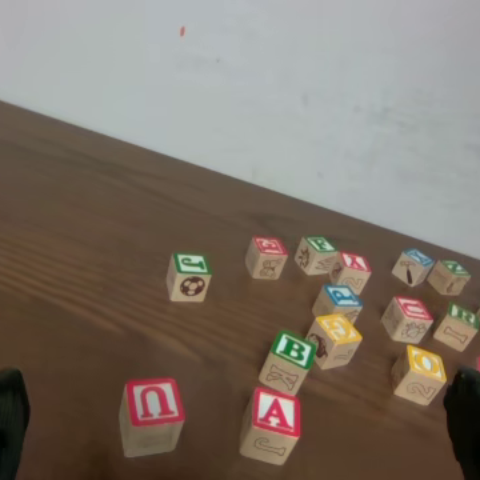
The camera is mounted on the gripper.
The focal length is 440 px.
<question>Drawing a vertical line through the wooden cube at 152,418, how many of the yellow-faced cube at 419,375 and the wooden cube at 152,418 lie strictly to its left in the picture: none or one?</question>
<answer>None</answer>
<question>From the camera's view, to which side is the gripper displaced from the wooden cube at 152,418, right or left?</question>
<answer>Right</answer>
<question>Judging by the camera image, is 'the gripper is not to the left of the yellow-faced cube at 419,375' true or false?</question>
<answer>False</answer>
